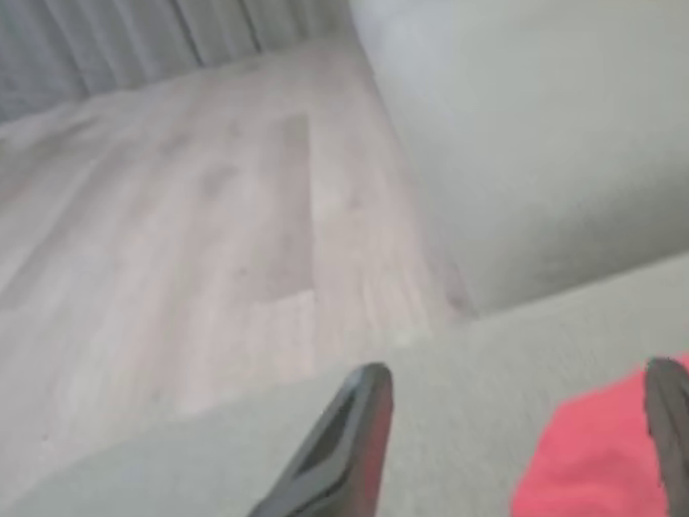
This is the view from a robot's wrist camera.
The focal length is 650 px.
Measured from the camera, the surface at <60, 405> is 1184 mm away.
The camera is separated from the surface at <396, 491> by 270 mm.
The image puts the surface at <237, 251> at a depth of 1501 mm.
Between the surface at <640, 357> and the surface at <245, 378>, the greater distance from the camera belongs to the surface at <245, 378>.
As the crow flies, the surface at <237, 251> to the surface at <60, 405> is 472 mm.
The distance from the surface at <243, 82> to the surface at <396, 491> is 2920 mm.
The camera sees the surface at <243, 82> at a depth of 3034 mm.
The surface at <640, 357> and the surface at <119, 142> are 2618 mm apart.
